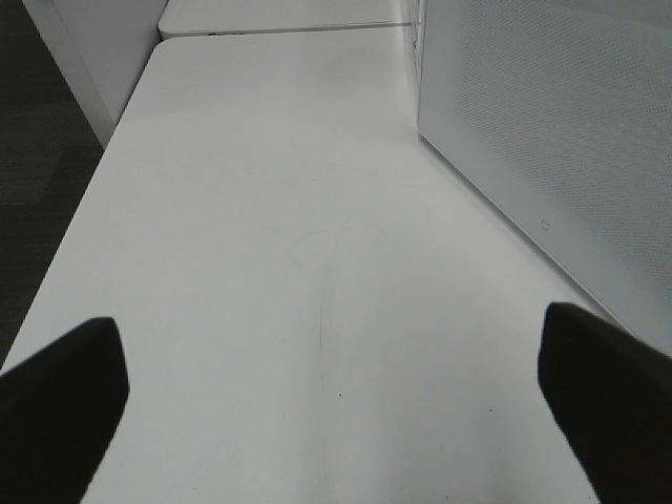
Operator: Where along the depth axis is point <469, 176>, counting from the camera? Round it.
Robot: 50 cm
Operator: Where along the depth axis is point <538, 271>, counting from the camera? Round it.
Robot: 43 cm
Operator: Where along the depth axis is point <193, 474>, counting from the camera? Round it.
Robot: 35 cm
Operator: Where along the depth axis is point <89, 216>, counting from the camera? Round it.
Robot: 51 cm
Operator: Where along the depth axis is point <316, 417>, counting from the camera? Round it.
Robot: 37 cm
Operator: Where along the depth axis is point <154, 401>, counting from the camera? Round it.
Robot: 38 cm
